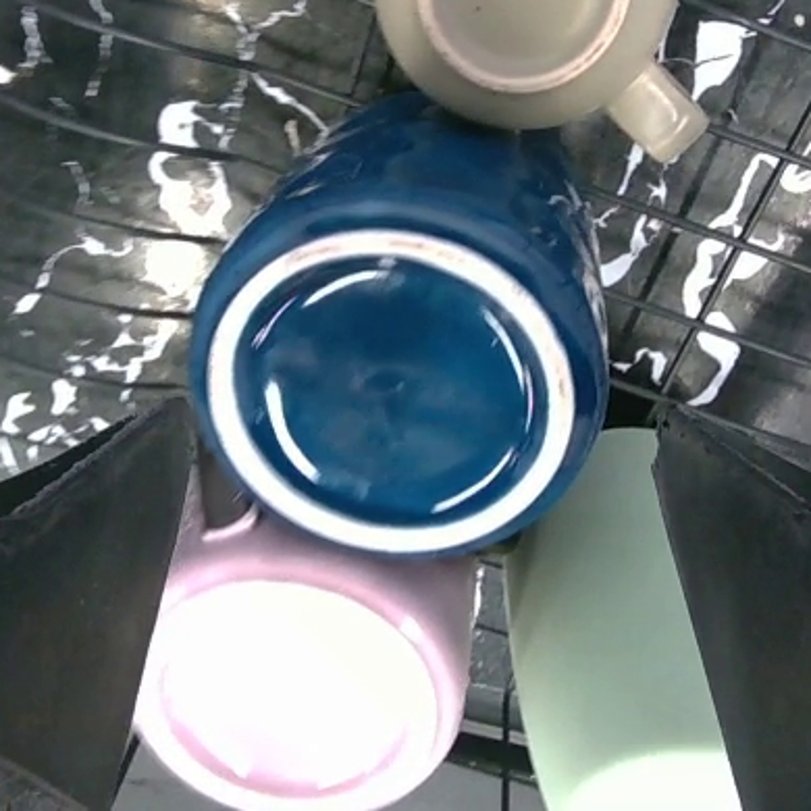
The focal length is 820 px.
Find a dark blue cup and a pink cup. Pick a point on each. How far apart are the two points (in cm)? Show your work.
Dark blue cup: at (402, 333), depth: about 15.1 cm
Pink cup: at (304, 681), depth: about 18.3 cm
Gap in the image plane: about 8.2 cm
Depth gap = 18.3 - 15.1 = 3.2 cm
Straight-line distance = sqrt(gap in the image plane^2 + depth gap^2) = sqrt(8.2^2 + 3.2^2) = 8.8 cm
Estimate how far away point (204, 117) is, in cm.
24.5
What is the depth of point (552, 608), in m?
0.203
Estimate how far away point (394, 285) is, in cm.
14.6
